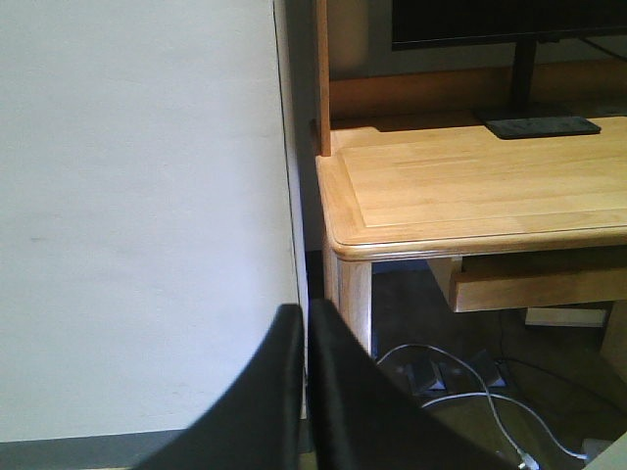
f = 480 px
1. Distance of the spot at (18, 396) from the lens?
Estimated at 1008 millimetres.
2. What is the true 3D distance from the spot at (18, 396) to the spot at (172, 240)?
Looks like 507 millimetres.
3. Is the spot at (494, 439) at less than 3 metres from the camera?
yes
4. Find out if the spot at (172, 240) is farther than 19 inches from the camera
yes
